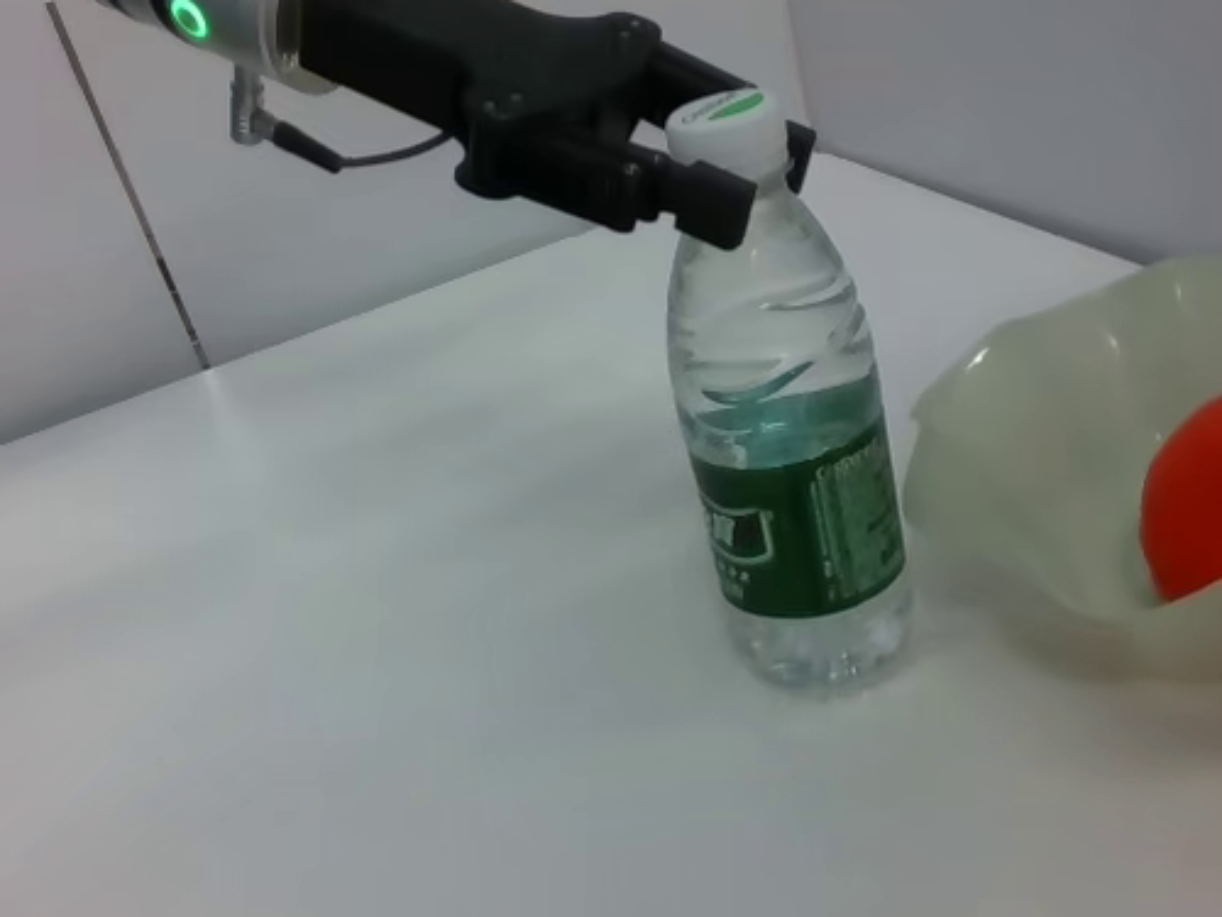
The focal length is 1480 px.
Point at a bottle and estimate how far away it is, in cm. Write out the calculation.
Location: (773, 370)
Edge pixels: (728, 95), (826, 688)
Size in the image = sqrt((826 - 728)^2 + (688 - 95)^2) = 601 px
Actual size: about 18.5 cm
Distance = focal length * actual size / size in the image = 1480 * 18.5 / 601 = 45.6 cm
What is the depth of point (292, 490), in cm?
68.9
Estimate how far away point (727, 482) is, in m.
0.44
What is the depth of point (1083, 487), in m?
0.51
